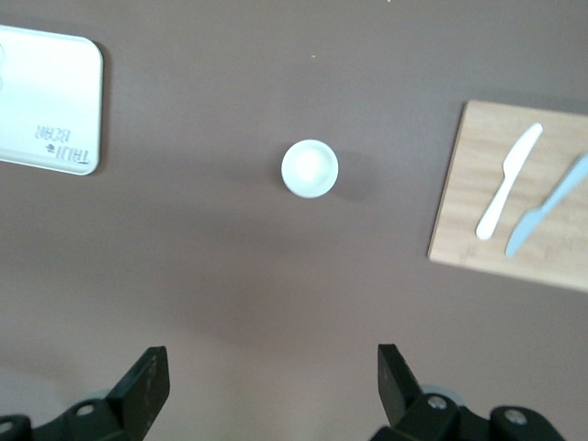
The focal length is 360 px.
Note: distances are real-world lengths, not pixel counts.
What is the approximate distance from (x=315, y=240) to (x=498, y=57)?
1.217 feet

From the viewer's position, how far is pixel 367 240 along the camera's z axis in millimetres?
567

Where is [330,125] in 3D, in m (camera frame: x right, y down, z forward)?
(0.052, -0.147, 0.542)

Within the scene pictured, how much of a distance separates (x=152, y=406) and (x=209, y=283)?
1.634 feet

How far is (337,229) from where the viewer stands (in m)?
0.570

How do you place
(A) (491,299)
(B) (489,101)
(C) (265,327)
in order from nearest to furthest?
(B) (489,101), (A) (491,299), (C) (265,327)

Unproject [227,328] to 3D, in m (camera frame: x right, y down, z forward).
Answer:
(-0.123, 0.190, 0.633)

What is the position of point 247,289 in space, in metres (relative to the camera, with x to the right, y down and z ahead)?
(-0.084, 0.117, 0.613)

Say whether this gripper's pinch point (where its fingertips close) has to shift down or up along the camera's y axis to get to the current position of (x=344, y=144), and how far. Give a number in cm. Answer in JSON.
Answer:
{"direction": "up", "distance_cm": 17.8}

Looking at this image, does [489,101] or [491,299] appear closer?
[489,101]

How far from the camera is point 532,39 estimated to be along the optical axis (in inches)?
18.92

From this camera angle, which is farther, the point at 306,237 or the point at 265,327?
the point at 265,327

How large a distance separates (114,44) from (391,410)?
25.60 inches

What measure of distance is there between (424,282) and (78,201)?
0.611 m

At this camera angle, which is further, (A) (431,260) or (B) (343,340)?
(B) (343,340)

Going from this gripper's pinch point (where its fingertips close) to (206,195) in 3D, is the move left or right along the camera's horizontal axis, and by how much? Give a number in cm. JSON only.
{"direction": "left", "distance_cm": 13.9}

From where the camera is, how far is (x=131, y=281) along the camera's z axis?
0.643m

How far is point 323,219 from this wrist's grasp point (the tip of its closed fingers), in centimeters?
41.6

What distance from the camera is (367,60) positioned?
51.6cm

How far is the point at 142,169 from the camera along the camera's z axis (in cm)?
59.9

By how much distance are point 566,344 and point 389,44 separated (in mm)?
534

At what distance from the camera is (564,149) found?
1.611 feet

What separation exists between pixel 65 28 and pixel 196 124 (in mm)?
264

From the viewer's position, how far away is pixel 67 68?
0.581 meters

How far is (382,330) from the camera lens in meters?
0.592

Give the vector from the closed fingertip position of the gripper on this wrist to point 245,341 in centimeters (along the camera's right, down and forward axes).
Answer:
(-7.9, 15.3, 46.9)

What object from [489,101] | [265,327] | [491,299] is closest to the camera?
[489,101]
